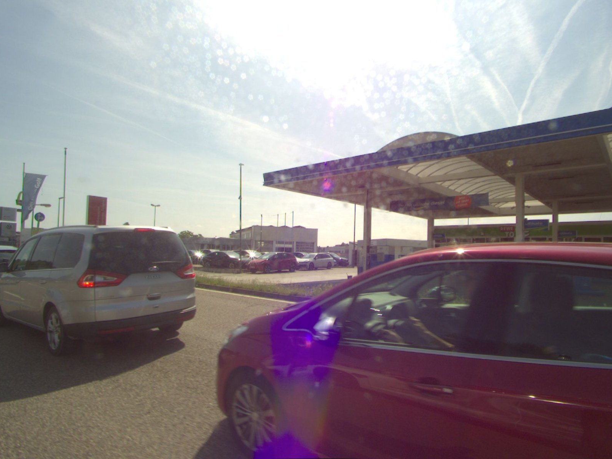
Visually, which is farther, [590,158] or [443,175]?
[443,175]

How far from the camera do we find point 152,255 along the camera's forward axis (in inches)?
258

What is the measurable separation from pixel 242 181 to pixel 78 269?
2543cm

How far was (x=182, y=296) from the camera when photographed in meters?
5.55

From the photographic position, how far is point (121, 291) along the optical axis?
4873 mm

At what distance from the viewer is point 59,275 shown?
506cm

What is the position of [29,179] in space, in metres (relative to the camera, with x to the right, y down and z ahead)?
(-22.76, -3.94, 31.54)

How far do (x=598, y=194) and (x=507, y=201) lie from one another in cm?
514

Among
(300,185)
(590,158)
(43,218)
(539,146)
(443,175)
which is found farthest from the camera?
(43,218)

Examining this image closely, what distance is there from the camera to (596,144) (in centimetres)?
1218

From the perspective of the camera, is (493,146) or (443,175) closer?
(493,146)

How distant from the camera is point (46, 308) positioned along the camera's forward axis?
5282mm

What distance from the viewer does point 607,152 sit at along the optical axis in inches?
503

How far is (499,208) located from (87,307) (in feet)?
105

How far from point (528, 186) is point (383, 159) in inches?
348

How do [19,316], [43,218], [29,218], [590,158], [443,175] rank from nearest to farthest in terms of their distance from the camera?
[19,316], [590,158], [443,175], [43,218], [29,218]

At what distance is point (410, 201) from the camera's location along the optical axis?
813 inches

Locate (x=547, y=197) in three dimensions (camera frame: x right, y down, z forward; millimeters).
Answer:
(14433, -1869, 22176)

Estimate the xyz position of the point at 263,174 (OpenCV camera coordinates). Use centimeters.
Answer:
(-235, -288, 2083)

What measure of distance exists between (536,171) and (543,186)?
13.0 feet

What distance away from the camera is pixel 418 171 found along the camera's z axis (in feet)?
64.5

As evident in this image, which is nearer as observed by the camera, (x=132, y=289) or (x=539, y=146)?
(x=132, y=289)

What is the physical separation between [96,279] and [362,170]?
43.8 feet
